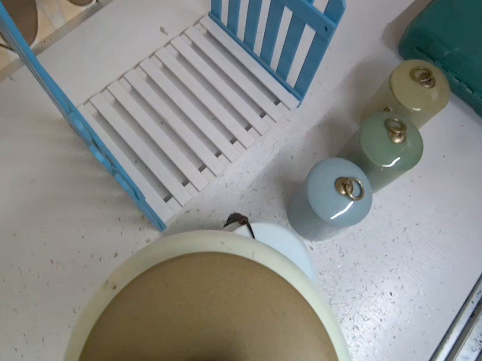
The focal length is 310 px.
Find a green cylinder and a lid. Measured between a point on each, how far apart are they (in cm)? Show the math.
Green cylinder: pixel (384, 148), depth ≈ 37.0 cm
Lid: pixel (338, 184), depth ≈ 34.8 cm
Difference across the image ≈ 7.7 cm
Depth difference = 37.0 − 34.8 = 2.2 cm
Distance = √(difference across the image² + depth difference²) = √(7.7² + 2.2²) = 8.0 cm
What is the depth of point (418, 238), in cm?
43.3
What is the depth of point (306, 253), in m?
0.309
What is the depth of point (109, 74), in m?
0.486
